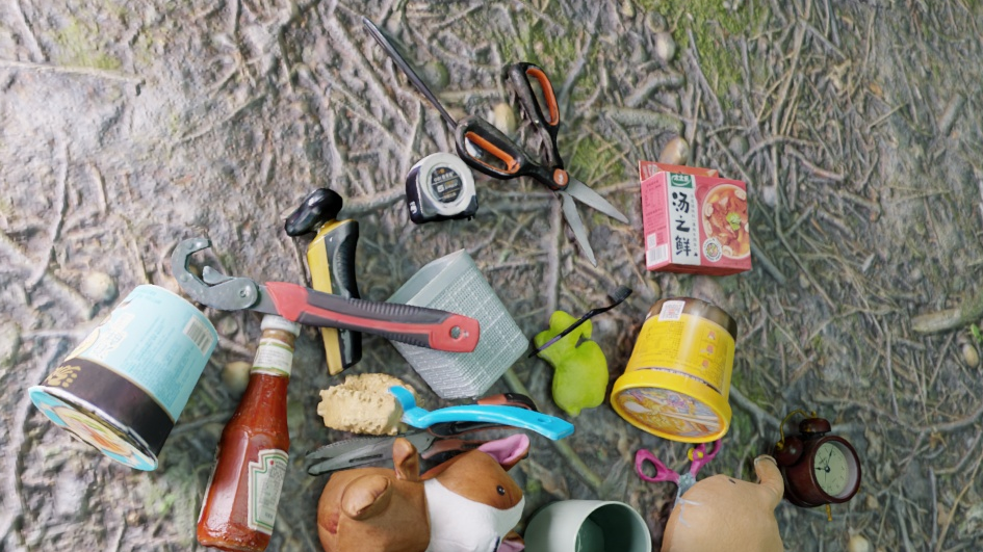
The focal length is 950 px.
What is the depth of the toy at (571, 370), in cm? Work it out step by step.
Opposite edges: (556, 311), (590, 408)
Physical size across the view ~ 10.5 cm
Size in pixels = sqrt((590 - 556)**2 + (408 - 311)**2) = 103 px
Depth = focal length * physical size / size in pixels = 950 * 10.5 / 103 = 96.8 cm
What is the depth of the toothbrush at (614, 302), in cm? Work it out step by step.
Opposite edges: (536, 356), (630, 287)
Physical size across the view ~ 11.7 cm
Size in pixels = sqrt((630 - 536)**2 + (356 - 287)**2) = 117 px
Depth = focal length * physical size / size in pixels = 950 * 11.7 / 117 = 95.0 cm
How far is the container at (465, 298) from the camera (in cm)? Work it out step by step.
Opposite edges: (411, 276), (490, 386)
Physical size across the view ~ 12.6 cm
Size in pixels = sqrt((490 - 411)**2 + (386 - 276)**2) = 135 px
Depth = focal length * physical size / size in pixels = 950 * 12.6 / 135 = 88.7 cm
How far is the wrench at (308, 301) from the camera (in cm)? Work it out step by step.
Opposite edges: (172, 262), (473, 351)
Physical size across the view ~ 26.8 cm
Size in pixels = sqrt((473 - 172)**2 + (351 - 262)**2) = 314 px
Depth = focal length * physical size / size in pixels = 950 * 26.8 / 314 = 81.1 cm
